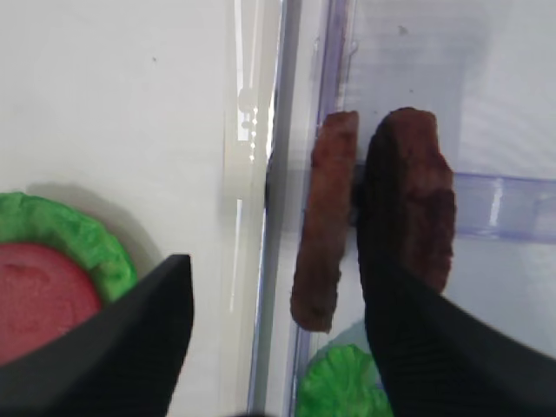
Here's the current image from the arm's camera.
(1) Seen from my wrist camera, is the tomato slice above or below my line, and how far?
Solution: 5.2 cm down
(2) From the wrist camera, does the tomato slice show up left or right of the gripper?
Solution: left
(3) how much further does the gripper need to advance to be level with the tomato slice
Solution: 6.8 cm
